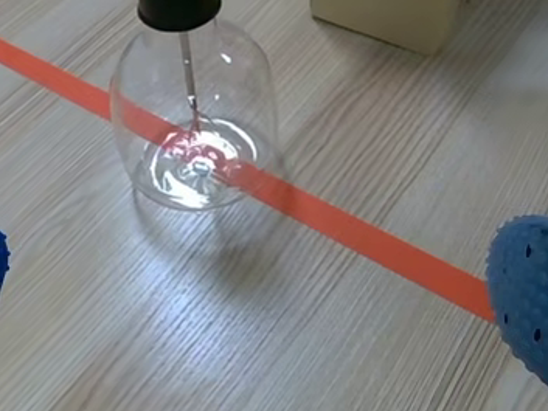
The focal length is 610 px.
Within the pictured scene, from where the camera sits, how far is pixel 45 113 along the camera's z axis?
0.411 m

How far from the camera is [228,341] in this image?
1.023 ft

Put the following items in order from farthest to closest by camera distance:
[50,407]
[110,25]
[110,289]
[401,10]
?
[110,25]
[401,10]
[110,289]
[50,407]

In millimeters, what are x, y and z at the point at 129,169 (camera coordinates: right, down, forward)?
(-83, -21, 346)

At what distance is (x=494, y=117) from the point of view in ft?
1.304

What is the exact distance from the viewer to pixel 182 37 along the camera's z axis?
11.26 inches

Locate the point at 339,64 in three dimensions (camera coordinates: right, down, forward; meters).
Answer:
(0.044, -0.097, 0.430)

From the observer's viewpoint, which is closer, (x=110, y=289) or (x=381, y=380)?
(x=381, y=380)

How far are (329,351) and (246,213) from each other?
95 millimetres

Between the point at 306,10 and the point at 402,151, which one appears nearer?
the point at 402,151

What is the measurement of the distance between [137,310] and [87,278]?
0.122ft

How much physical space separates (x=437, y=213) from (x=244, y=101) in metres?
0.127

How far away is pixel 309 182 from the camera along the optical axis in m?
0.371

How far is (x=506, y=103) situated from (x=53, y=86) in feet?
1.004

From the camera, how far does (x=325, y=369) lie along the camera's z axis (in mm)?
303

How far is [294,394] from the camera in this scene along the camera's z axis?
0.971 feet

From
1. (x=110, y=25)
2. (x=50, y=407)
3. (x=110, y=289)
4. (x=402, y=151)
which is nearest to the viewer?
(x=50, y=407)

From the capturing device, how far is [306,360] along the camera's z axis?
12.05 inches

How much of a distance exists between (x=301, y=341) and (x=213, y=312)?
0.160ft

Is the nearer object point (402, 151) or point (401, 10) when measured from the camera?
point (402, 151)

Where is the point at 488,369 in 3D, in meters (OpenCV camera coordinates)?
(0.101, 0.079, 0.302)

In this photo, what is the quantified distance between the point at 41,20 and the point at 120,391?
318mm

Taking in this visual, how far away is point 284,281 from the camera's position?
0.332 m
